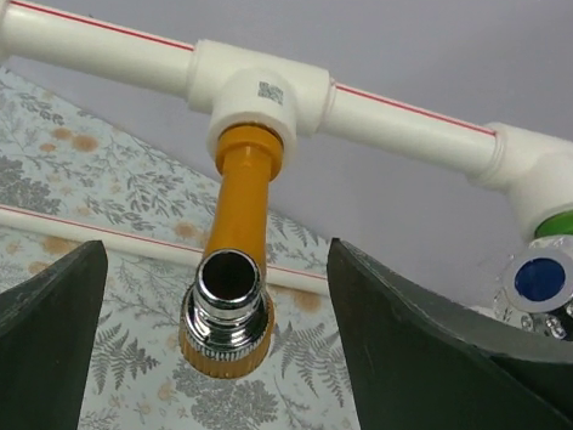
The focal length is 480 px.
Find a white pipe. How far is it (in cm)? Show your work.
Location: (390, 125)
Endpoints: (329, 107), (493, 157)
Size in the image = √((493 - 329)² + (157 - 107)²) = 171 px
Actual size ≈ 8.3 cm
Distance = focal length × actual size / size in the image = 480 × 8.3 / 171 = 23.3 cm
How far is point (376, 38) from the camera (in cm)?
52.9
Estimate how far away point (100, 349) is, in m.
0.51
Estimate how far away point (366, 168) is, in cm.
62.7
